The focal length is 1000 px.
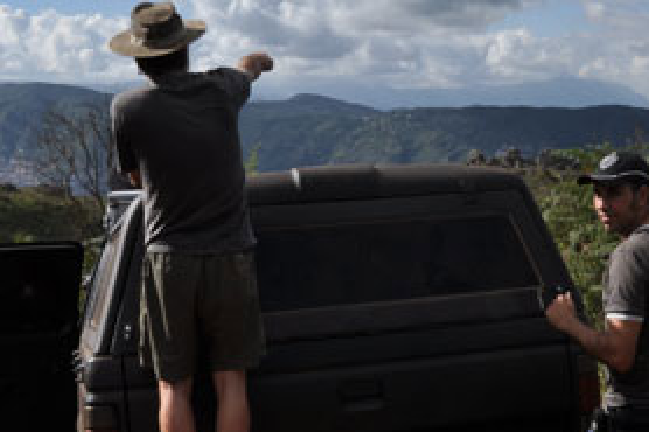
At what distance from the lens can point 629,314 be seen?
11.2ft

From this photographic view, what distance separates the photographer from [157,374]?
3.82 metres

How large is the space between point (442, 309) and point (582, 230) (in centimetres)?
517

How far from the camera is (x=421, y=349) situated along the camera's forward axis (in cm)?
400

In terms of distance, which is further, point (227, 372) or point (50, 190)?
point (50, 190)

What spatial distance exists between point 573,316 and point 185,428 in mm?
1493

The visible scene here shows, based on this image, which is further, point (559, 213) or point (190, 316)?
point (559, 213)

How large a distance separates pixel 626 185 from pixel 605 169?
0.10 metres

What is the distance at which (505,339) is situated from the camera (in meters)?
4.06

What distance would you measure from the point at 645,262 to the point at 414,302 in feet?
3.44

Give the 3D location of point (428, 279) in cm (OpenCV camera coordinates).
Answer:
(44, 27, 420)

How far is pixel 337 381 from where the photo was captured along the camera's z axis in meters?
3.94

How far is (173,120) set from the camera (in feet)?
13.0

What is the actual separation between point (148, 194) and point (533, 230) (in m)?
1.64

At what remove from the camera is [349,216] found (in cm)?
424

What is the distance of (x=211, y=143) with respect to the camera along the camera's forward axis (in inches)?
156

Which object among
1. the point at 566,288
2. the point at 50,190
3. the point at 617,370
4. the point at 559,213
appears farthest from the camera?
the point at 50,190

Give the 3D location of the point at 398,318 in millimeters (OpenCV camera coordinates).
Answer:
(303, 420, 4061)

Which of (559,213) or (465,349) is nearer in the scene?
(465,349)

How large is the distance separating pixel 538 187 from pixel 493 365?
689 centimetres

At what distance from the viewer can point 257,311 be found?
12.8ft

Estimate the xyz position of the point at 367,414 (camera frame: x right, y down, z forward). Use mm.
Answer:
(173, 782, 3931)

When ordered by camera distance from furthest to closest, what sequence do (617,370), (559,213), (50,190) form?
(50,190), (559,213), (617,370)
